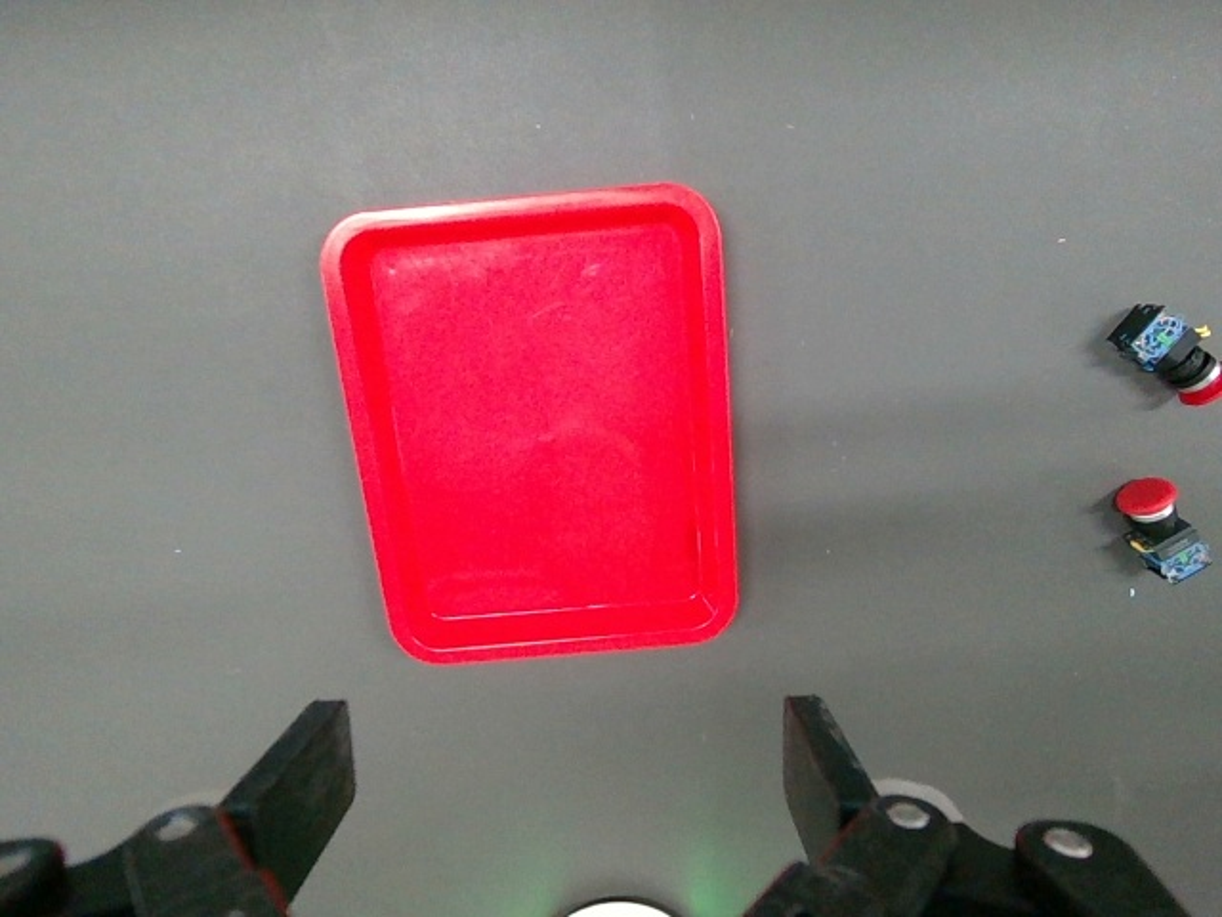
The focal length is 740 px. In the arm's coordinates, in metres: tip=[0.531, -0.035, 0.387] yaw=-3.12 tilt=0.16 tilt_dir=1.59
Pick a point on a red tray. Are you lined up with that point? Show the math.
Red tray: pixel (535, 419)
Going straight down, the gripper lands at: (602, 418)
Offset right in the image ≈ -0.050 m
Offset up in the image ≈ 0.000 m
Image right, in the arm's axes = (cos(yaw), sin(yaw)) = (cos(-3.12), sin(-3.12)) = (-1.000, -0.022)
Image up, in the arm's axes = (-sin(yaw), cos(yaw)) = (0.022, -1.000)
Move = offset right × image right + offset up × image up = -0.050 × (-1.000, -0.022) + 0.000 × (0.022, -1.000) = (0.050, 0.001) m
Goal = tip + move = (0.531, -0.035) + (0.050, 0.001) = (0.581, -0.034) m
Length of the move = √(0.050² + 0.001²) = 0.050 m
Lined up (within 0.02 m)? 0.050 ≥ 0.02, so no
